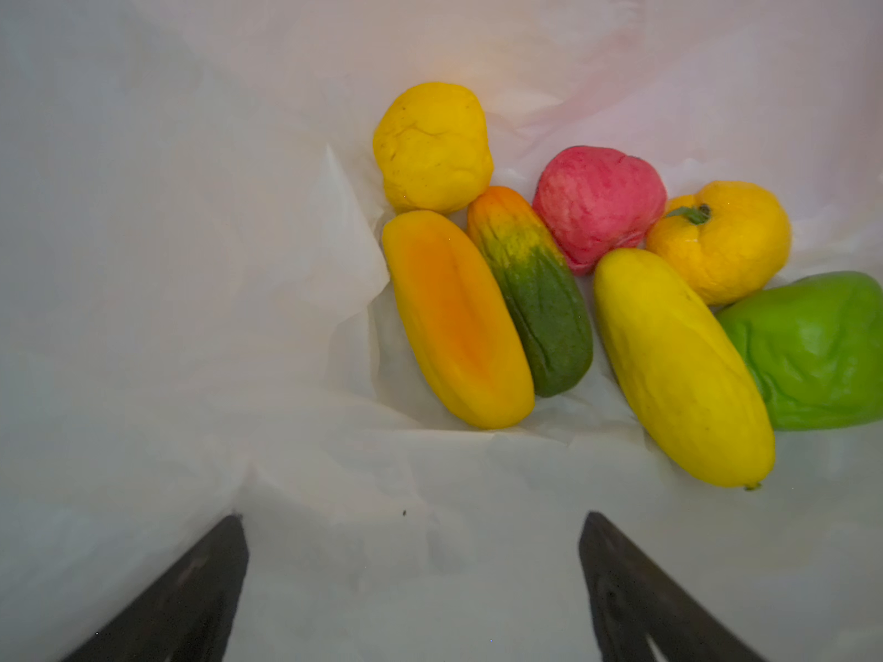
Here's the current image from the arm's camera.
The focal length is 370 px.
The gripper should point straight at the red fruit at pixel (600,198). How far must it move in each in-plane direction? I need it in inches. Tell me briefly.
About 4.2 inches to the right and 2.1 inches up.

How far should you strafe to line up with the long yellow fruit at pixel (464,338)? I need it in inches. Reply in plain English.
For the long yellow fruit at pixel (464,338): 1.2 inches to the right.

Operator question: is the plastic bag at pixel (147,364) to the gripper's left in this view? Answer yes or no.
yes

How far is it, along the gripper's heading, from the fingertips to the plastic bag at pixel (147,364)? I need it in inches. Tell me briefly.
Roughly 4.8 inches.

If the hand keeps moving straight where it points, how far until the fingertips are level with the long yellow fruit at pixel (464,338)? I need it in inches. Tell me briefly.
4.1 inches from the fingertips.

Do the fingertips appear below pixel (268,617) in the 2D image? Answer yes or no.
No.

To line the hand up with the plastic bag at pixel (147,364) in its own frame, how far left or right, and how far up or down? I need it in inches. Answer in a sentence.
The in-plane displacement from the gripper axis to the plastic bag at pixel (147,364) amounts to 5.9 inches to the left and 1.2 inches down.

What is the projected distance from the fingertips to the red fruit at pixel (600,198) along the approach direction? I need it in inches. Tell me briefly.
Around 5.8 inches forward.

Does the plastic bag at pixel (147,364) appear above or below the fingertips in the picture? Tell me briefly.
The plastic bag at pixel (147,364) appears above the fingertips in the picture.

